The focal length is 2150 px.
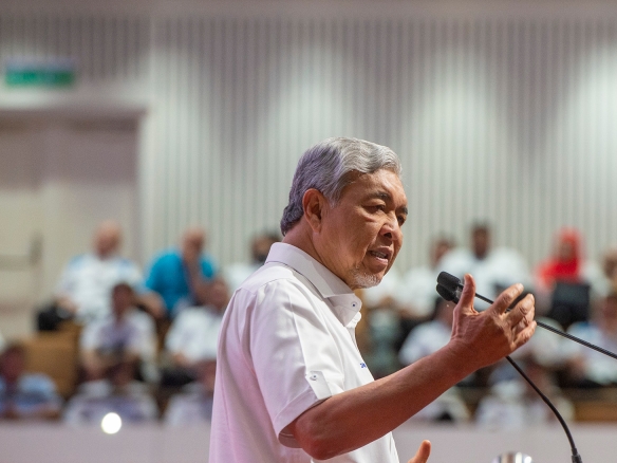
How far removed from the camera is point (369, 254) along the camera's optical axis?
130 inches

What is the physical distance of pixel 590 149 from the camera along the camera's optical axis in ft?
58.1

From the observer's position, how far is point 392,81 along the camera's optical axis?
58.9 feet

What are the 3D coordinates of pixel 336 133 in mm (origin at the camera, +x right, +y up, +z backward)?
(238, 830, -18282)

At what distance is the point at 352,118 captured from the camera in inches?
706

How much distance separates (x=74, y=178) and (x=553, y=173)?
400 centimetres

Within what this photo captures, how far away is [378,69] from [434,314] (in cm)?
536

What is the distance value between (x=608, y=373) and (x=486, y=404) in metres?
1.43

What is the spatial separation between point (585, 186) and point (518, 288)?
591 inches

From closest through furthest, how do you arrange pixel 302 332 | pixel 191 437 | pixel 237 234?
1. pixel 302 332
2. pixel 191 437
3. pixel 237 234

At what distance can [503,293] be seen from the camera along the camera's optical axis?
2824 millimetres

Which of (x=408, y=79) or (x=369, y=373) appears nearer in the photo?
(x=369, y=373)

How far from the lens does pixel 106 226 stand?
1554 centimetres

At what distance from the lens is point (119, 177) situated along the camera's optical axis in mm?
18091

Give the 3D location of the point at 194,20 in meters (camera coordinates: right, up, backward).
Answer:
(-0.94, 1.75, -17.91)

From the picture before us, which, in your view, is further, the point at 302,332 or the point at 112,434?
the point at 112,434

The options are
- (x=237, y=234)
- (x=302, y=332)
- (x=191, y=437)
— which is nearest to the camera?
(x=302, y=332)

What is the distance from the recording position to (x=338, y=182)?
3.28 metres

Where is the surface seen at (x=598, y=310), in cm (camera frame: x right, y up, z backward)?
(175, -47, -1289)

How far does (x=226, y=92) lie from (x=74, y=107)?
4.14 feet

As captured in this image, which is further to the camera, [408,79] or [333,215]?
[408,79]

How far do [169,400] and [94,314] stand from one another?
3279 millimetres

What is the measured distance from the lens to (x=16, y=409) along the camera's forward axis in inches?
444
